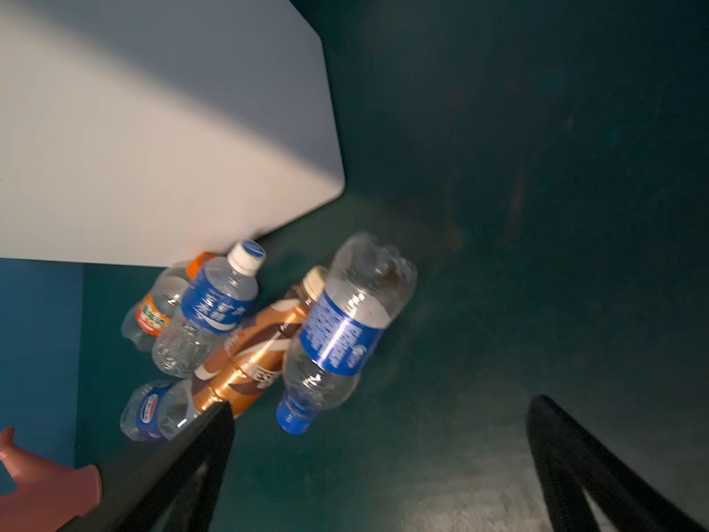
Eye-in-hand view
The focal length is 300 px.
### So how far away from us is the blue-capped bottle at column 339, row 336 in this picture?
Its depth is about 0.213 m.

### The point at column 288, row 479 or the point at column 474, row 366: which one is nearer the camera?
Should be the point at column 474, row 366.

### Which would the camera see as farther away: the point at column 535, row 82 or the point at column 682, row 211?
The point at column 535, row 82 lies farther out.

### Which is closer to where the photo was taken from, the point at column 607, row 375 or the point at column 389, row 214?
The nearer one is the point at column 607, row 375.

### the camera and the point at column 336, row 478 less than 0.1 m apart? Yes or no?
No.

